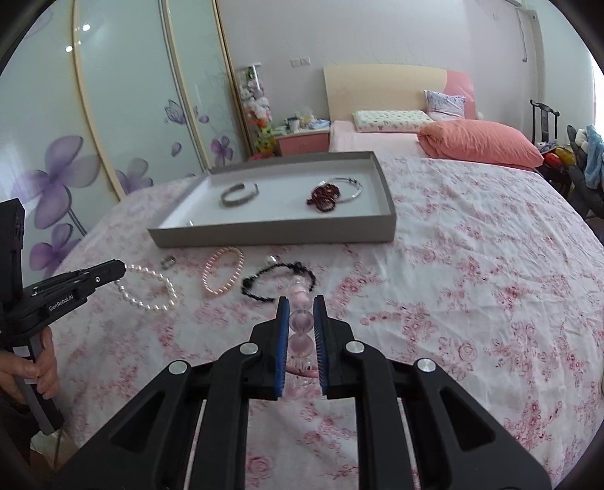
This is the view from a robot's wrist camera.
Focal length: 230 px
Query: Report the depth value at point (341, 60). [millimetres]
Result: 1605mm
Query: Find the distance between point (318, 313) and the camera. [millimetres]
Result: 100mm
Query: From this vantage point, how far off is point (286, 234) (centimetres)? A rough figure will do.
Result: 25cm
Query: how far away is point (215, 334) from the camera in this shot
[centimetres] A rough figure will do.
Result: 18cm
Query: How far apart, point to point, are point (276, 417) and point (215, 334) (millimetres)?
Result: 91mm
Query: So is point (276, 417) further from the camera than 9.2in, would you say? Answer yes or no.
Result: no
